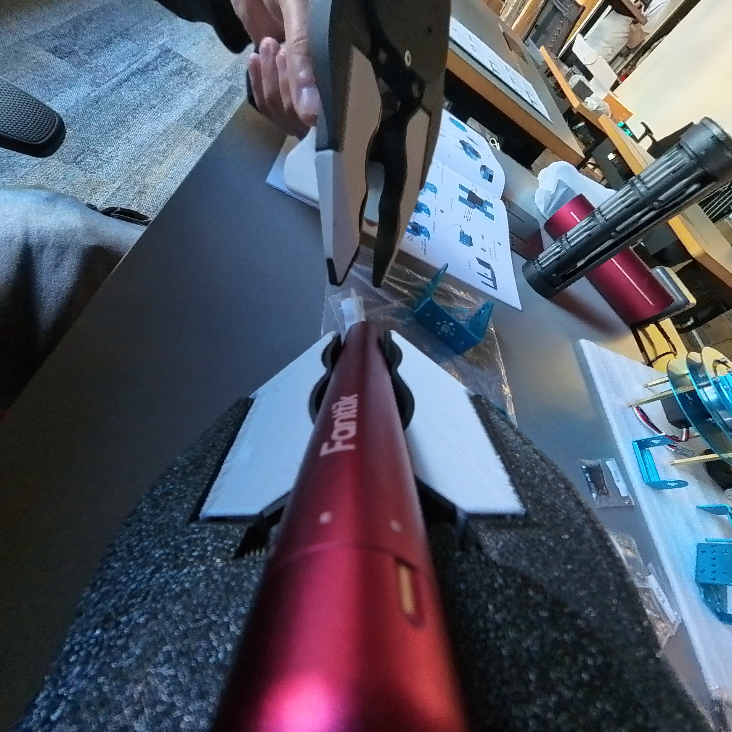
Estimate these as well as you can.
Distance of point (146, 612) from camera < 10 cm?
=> yes
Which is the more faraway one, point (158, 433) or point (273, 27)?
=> point (273, 27)
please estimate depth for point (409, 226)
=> 31.6 cm
